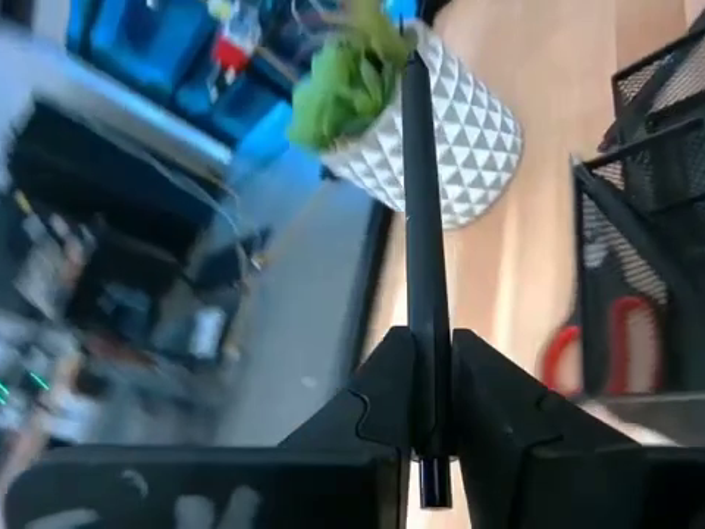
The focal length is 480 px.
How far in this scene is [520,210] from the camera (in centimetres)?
35.8

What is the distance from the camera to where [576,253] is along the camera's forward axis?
0.958 ft

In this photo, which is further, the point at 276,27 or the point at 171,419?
the point at 171,419

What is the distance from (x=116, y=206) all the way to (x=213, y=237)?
761 millimetres

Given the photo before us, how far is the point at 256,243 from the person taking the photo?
11.853ft

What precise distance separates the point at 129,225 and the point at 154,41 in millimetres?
1466

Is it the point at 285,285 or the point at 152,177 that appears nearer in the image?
the point at 285,285

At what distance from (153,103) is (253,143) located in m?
0.912

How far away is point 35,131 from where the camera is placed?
3745 millimetres

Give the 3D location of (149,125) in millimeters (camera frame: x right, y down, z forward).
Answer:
(-1755, -1204, 4265)

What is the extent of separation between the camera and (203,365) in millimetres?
3228

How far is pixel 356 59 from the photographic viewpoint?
0.344 metres

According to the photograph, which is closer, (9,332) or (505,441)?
(505,441)

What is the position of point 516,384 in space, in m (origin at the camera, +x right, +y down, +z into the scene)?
(0.026, 0.019, 0.073)

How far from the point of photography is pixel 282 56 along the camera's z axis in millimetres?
2937

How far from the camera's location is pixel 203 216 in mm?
4156

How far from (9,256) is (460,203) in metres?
3.097
